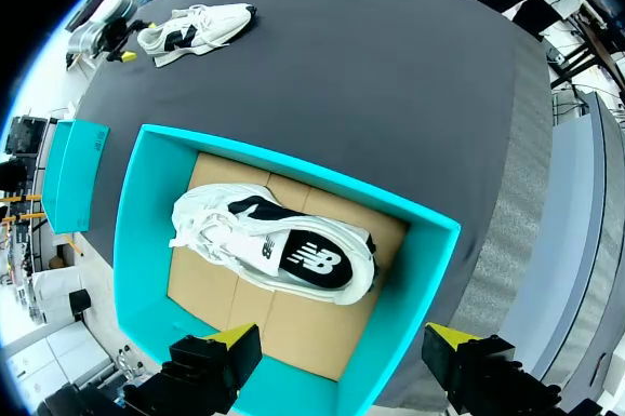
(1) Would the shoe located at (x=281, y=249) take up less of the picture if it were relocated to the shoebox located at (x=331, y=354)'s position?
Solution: Yes
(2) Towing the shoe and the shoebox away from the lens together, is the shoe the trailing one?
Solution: Yes
